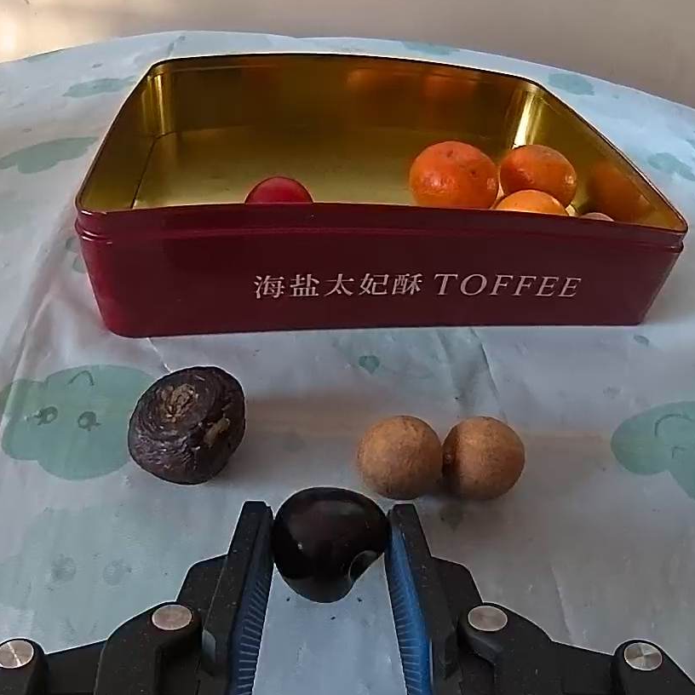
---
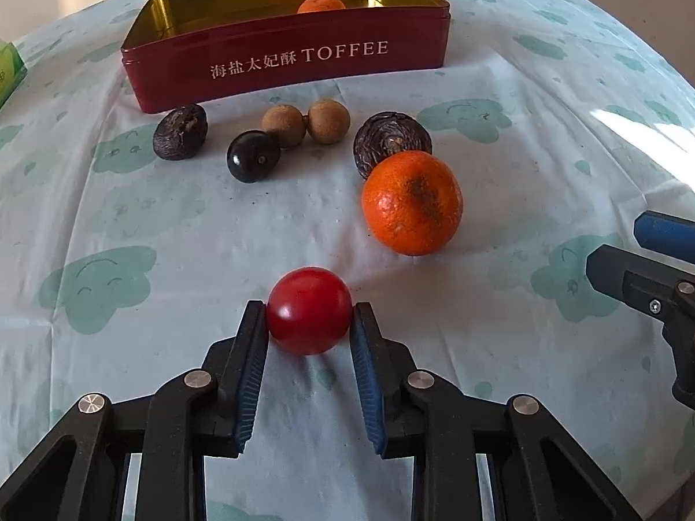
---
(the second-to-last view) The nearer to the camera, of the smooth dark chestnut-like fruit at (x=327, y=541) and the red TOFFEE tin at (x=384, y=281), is the smooth dark chestnut-like fruit.
